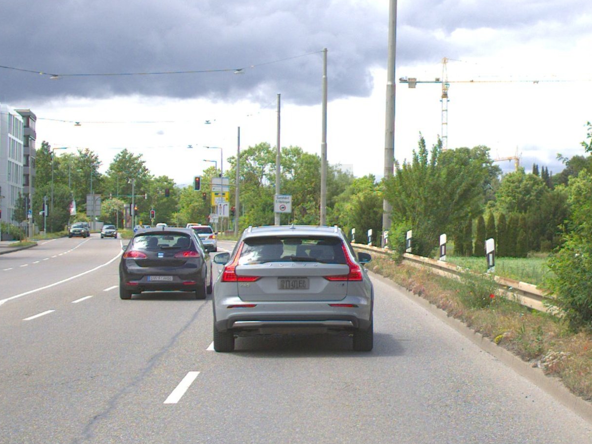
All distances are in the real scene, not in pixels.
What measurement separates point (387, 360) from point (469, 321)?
5.57 meters

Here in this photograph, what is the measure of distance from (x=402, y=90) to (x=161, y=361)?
34102 millimetres

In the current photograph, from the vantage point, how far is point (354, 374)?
55.8ft

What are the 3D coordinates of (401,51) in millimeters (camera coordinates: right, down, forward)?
(3266, -5228, 51776)

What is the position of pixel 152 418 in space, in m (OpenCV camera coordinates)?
(-1.12, 1.52, 13.08)

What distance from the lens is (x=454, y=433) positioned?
1213 cm

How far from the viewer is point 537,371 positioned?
1625 centimetres

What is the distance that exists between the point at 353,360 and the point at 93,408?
17.3ft

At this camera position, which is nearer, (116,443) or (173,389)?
(116,443)

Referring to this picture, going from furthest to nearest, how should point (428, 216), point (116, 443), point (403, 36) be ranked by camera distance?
point (403, 36) → point (428, 216) → point (116, 443)

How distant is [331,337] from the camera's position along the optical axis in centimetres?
1844

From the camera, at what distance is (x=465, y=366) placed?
17.9 metres

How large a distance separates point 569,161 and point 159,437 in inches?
266

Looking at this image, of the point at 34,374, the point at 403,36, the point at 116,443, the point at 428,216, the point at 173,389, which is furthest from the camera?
the point at 403,36

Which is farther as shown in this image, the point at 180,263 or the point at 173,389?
the point at 180,263

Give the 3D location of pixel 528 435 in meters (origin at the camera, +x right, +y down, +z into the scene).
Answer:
(1.68, 1.54, 12.08)

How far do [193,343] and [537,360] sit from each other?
5807 mm

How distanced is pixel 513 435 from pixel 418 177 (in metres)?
30.7

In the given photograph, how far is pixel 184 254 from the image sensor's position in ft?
107

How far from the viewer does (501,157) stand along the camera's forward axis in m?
43.4

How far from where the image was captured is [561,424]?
41.8ft

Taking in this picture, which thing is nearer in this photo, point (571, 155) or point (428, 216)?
point (571, 155)

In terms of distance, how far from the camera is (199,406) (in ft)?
45.8
